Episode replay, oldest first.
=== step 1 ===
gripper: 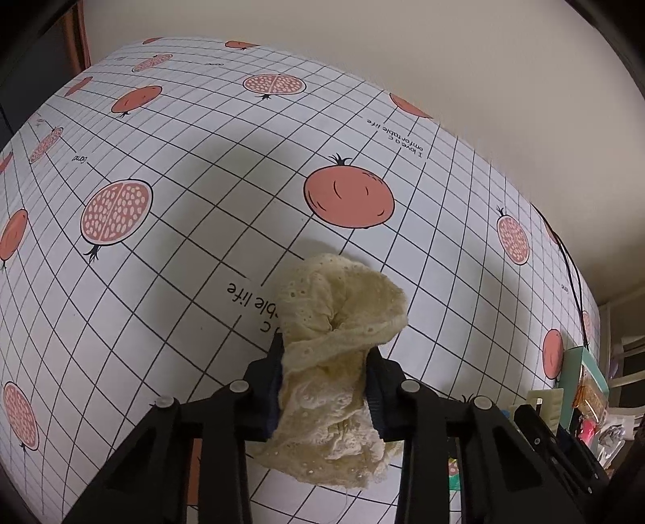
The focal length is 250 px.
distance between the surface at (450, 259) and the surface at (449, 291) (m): 0.028
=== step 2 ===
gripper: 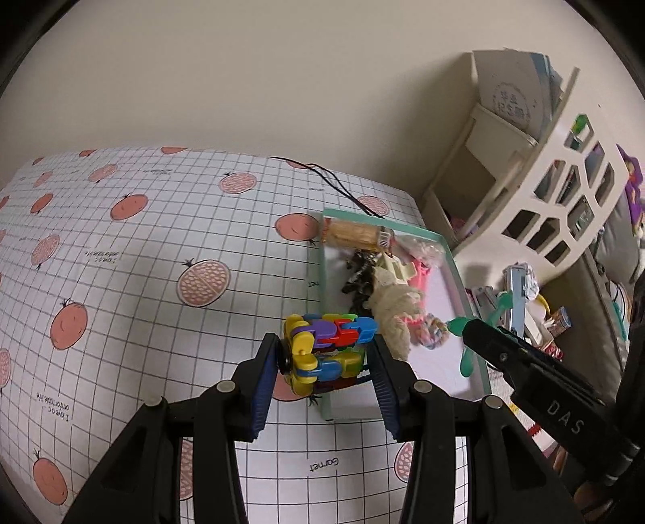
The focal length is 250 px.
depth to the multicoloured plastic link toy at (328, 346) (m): 0.104
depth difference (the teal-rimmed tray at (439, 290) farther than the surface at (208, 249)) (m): 0.064
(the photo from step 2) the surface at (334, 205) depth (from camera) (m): 0.434
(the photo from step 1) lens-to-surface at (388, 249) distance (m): 0.169
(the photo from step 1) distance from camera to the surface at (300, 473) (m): 0.088
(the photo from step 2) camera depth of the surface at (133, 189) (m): 0.332
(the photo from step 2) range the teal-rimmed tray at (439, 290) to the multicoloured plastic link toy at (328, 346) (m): 0.328
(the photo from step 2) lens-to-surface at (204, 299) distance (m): 0.266
